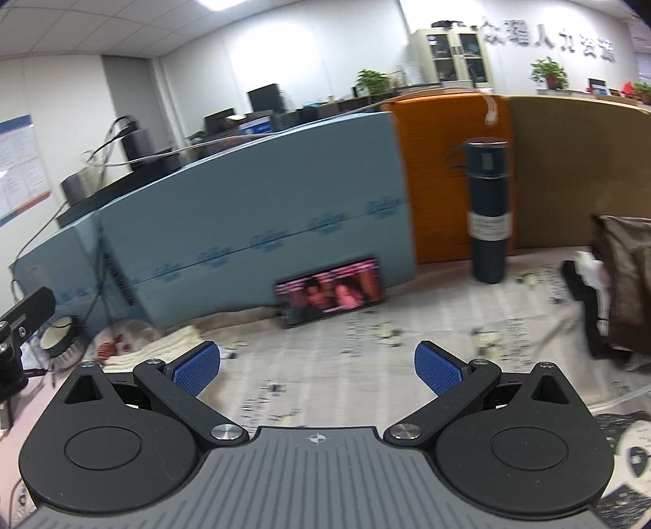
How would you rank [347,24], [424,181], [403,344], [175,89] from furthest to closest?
1. [175,89]
2. [347,24]
3. [424,181]
4. [403,344]

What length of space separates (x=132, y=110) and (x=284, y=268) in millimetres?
3650

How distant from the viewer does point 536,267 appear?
16.94 inches

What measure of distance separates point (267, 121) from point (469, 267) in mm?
2125

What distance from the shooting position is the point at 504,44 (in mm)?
2735

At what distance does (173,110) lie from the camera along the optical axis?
3.351 metres

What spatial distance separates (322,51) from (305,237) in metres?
3.755

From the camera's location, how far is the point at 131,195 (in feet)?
1.255

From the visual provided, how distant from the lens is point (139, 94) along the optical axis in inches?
110.54

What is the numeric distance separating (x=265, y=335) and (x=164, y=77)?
14.177ft

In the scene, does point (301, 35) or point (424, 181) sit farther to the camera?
point (301, 35)

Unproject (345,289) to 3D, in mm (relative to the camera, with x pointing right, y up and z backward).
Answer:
(41, -27, -473)

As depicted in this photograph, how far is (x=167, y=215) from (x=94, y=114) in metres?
3.044

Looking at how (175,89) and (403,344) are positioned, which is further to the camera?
(175,89)

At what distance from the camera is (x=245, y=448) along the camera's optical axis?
0.053 meters

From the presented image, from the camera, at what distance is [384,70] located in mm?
3171

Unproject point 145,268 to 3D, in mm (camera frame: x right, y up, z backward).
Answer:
(-281, 7, -436)

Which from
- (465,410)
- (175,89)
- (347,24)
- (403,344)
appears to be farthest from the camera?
(175,89)

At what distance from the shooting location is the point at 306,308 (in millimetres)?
474

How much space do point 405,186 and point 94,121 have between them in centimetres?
321.1

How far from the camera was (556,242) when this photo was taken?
0.463 m

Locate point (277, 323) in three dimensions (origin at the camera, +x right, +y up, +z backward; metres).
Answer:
(-0.066, -0.082, -0.484)

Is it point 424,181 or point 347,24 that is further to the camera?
point 347,24
